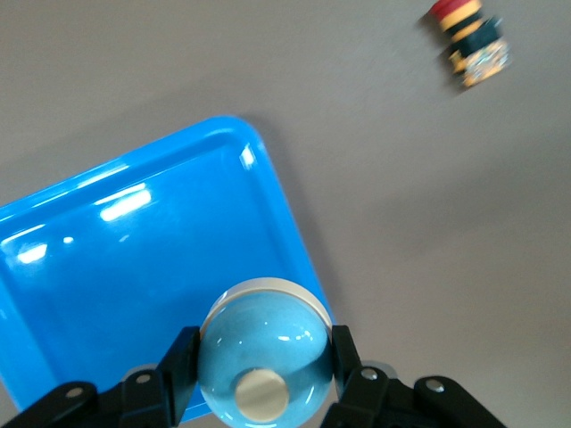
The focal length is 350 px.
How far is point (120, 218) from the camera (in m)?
0.344
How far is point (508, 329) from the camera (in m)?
0.357
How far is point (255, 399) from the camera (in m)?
0.122
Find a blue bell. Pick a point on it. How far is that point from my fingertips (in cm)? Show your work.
Where the fingertips would meet: at (264, 341), depth ≈ 16.4 cm
Blue bell: at (262, 349), depth ≈ 12.7 cm
Forward = object depth − fingertip depth = 12.7 − 16.4 = -3.7 cm
Right of the fingertips ≈ 0.2 cm
Down from the fingertips ≈ -1.1 cm
Distance = √(forward² + right² + down²) = √((-3.7)² + 0.2² + (-1.1)²) = 3.9 cm
